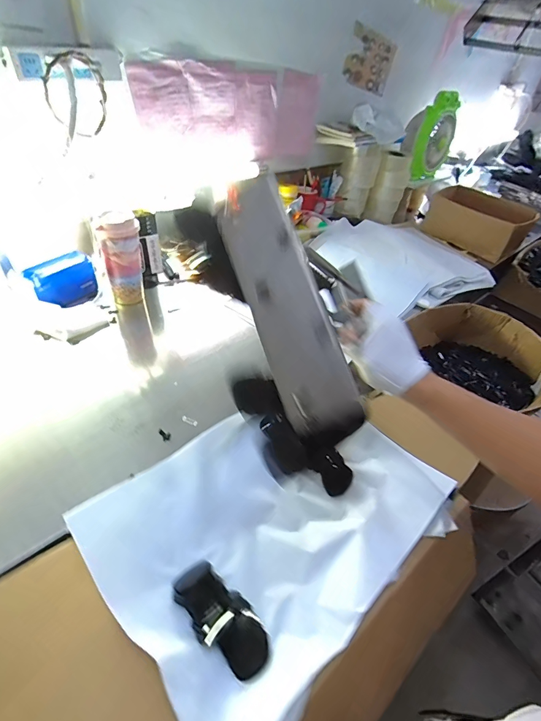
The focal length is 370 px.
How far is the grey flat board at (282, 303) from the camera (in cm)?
29.8
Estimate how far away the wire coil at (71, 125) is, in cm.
66.1
